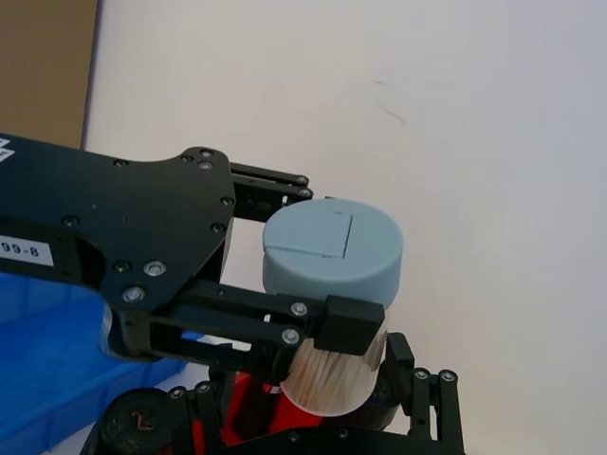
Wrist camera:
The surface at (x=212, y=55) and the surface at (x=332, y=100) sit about 20.9 centimeters from each other.
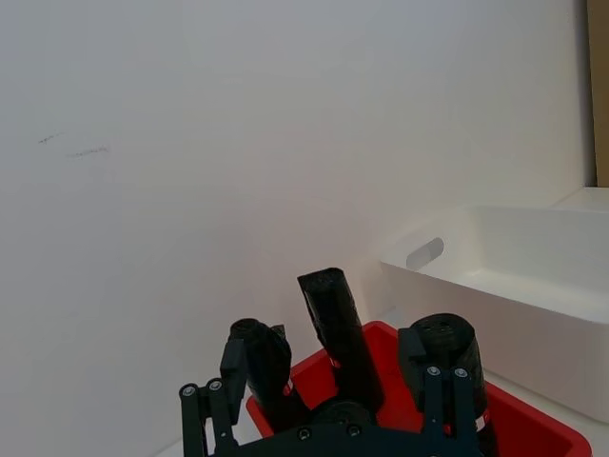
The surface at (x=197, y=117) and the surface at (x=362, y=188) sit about 24.2 centimeters from each other.
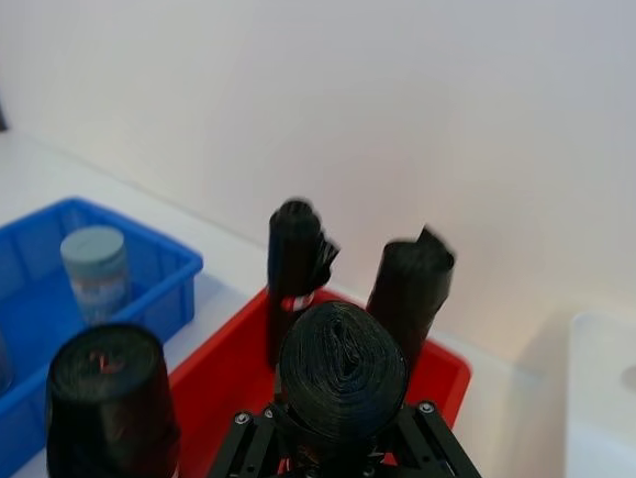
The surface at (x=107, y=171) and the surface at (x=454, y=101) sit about 50.0 centimeters from each other.
